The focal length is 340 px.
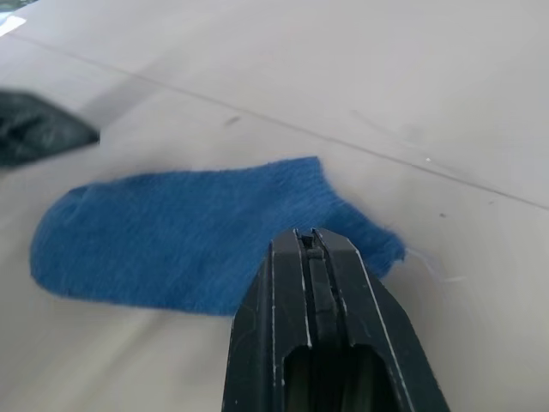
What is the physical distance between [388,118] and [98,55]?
0.996ft

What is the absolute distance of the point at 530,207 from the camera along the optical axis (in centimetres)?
14.0

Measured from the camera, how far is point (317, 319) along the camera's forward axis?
6.1 centimetres

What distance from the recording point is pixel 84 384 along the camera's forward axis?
0.125m

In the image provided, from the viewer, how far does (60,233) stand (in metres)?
0.153

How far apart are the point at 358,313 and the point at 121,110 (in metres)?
0.251

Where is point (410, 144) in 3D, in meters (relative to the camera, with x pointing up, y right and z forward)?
(0.032, 0.073, 0.175)

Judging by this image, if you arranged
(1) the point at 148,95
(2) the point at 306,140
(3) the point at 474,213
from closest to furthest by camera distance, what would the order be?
(3) the point at 474,213, (2) the point at 306,140, (1) the point at 148,95

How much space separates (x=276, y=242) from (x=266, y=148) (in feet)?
0.396

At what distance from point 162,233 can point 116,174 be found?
7.6 centimetres

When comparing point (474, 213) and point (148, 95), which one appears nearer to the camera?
point (474, 213)

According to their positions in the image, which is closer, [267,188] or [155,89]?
[267,188]

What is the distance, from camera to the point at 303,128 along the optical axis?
0.654ft

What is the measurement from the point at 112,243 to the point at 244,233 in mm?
60

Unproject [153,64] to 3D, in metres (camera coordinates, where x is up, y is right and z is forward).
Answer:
(0.126, -0.104, 0.300)

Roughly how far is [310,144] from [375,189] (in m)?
0.047

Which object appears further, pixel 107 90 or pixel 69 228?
pixel 107 90

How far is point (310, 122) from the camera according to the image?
0.202 metres

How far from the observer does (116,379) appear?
123 mm

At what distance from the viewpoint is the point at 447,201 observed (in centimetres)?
14.8

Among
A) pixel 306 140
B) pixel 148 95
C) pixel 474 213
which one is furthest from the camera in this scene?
pixel 148 95

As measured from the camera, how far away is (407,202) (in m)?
0.151

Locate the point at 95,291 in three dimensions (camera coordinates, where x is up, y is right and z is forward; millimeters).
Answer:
(-35, -71, 137)
